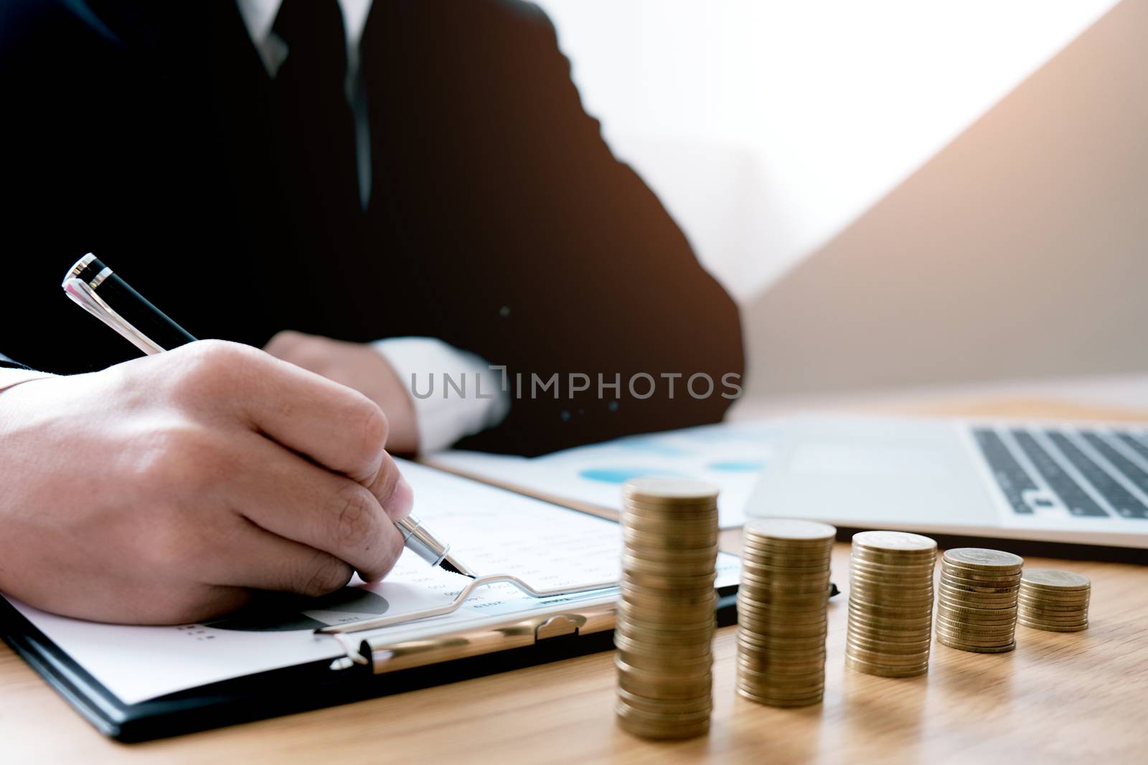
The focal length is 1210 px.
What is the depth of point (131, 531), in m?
0.318
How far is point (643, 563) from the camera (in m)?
0.287
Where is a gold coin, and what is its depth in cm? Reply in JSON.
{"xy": [664, 686], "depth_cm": 28.7}
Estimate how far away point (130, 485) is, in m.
0.316
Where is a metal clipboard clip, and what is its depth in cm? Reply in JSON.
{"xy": [476, 636], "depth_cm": 31.6}
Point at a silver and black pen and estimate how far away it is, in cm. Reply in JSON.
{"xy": [172, 335], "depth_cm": 35.6}
